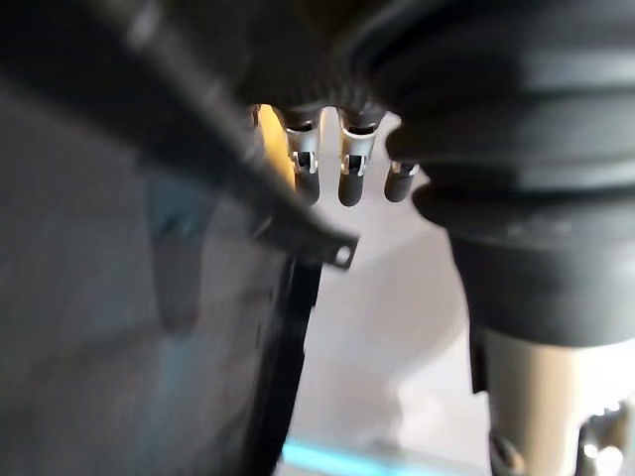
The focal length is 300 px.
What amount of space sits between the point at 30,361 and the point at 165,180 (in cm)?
5.2

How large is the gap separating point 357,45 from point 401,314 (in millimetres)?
572

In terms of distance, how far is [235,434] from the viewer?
151 millimetres

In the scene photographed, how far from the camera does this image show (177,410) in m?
0.110

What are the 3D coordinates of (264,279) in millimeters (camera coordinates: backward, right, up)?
(-150, -31, -16)

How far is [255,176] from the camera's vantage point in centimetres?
9.9

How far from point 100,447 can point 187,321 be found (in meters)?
0.040

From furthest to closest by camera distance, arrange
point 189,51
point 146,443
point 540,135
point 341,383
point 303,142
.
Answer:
point 341,383, point 303,142, point 146,443, point 189,51, point 540,135

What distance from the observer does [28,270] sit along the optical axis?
6.1cm

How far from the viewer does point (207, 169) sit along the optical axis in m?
0.091

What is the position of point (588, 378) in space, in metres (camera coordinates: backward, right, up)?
(-0.052, 0.046, -0.023)

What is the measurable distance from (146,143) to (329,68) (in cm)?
4.9

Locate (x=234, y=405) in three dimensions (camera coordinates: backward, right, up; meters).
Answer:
(-0.150, -0.046, -0.079)

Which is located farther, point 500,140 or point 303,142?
point 303,142

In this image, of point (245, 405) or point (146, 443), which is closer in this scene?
point (146, 443)

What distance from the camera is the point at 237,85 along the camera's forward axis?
7.4 cm

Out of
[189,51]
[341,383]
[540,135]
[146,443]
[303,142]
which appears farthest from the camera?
[341,383]

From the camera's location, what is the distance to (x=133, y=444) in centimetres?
8.8

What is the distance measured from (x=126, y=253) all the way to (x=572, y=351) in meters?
0.098

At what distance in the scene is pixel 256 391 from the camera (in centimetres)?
16.6

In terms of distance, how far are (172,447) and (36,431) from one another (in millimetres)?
63

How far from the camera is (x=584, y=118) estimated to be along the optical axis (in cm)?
4.2
